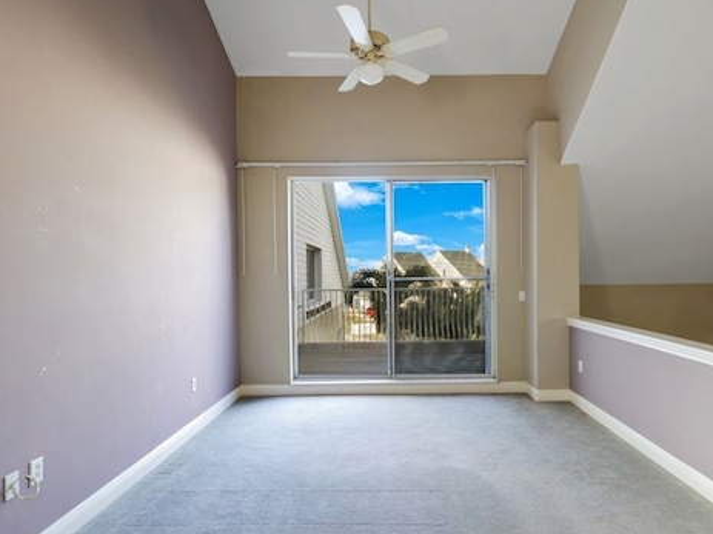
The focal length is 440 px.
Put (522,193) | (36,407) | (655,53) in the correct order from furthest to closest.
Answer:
(522,193) > (655,53) > (36,407)

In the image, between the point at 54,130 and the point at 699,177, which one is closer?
the point at 54,130

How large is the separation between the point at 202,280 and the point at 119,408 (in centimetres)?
142

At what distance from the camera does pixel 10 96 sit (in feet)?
6.84

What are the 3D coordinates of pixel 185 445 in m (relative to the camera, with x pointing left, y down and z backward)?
(1.31, 1.39, -3.48)

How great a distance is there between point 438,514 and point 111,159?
108 inches

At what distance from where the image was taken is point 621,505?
89.9 inches

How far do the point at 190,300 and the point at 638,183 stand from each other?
4216mm

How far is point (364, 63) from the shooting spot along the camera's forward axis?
3133 mm

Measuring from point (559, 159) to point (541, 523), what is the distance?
3.32 meters

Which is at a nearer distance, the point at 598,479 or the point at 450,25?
the point at 598,479

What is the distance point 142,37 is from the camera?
10.4 feet

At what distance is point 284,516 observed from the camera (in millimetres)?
2366

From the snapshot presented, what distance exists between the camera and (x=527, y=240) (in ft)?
15.0

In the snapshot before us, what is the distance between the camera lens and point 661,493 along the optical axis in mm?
2393

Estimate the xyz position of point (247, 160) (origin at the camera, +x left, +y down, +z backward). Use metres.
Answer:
(1.14, -1.12, -4.90)

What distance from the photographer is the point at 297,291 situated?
5.01 m

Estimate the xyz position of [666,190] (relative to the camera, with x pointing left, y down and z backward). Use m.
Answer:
(-3.01, -0.74, -4.08)

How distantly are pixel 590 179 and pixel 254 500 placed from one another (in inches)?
157

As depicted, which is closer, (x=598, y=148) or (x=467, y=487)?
(x=467, y=487)

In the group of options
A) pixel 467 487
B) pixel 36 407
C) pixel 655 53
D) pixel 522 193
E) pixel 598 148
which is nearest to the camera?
pixel 36 407

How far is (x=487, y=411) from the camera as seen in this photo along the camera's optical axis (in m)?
4.01

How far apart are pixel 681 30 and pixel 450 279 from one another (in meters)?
2.87
